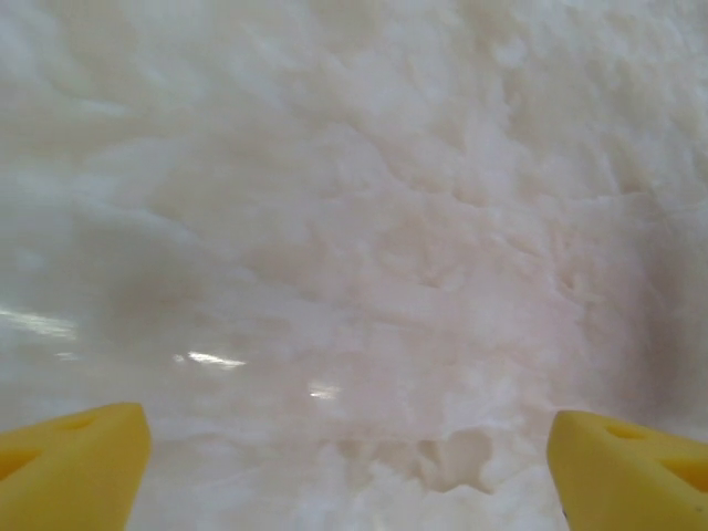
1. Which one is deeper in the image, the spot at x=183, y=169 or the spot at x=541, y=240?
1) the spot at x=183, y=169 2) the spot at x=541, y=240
2
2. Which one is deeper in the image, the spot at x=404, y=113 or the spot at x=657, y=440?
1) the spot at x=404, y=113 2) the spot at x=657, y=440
1
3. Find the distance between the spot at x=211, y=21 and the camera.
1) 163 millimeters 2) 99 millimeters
1
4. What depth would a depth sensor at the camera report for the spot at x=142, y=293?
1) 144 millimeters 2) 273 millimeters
1
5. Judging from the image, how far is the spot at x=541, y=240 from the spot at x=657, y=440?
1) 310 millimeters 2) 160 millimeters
2
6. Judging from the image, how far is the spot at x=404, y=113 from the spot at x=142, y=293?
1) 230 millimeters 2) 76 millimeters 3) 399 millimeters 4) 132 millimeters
4
